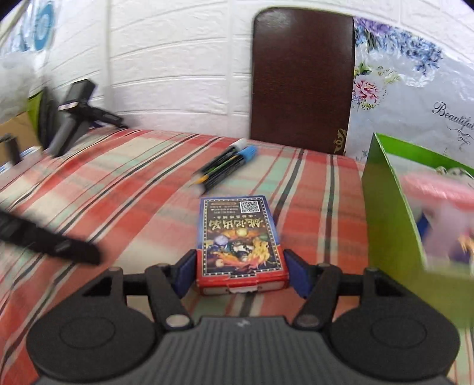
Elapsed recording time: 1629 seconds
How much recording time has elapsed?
1629 seconds
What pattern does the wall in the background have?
White painted bricks
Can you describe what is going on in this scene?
A gripper with black fingertips is at a small dark object with a colorful picture on it and a red-orange edge, above a striped wooden surface. Behind it lie a couple of pen-like items, with a dark brown upright panel and a white brick wall further back. A green box with colorful things in it stands on the right, and a black object is at the far left.
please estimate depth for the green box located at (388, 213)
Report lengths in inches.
About 5.3 inches
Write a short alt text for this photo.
A gripper at a small, colorfully illustrated object on a striped wooden tabletop, with a green box to the right.
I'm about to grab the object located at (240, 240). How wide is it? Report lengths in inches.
About 2.0 inches
